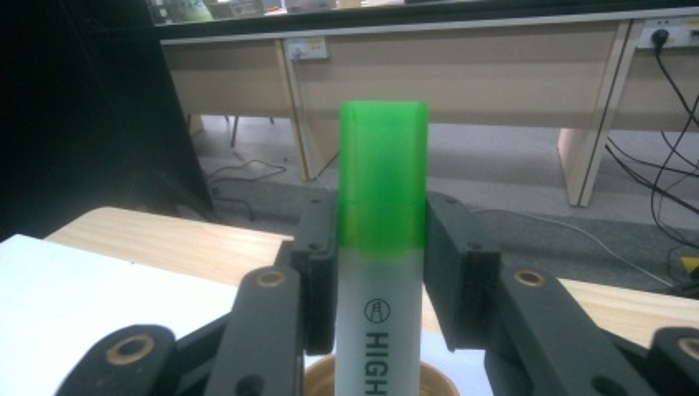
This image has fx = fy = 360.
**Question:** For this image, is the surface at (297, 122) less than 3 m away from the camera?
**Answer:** yes

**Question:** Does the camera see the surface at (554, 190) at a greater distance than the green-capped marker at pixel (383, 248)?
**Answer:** yes

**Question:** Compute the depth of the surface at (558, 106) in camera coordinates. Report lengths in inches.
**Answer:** The camera is 49.8 in from the surface at (558, 106).

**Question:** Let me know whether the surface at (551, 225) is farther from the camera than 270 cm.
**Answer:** no

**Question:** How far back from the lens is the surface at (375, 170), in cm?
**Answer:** 9.0 cm from the camera.

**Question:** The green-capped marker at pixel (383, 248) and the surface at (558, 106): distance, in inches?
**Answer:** Around 56.1 in.

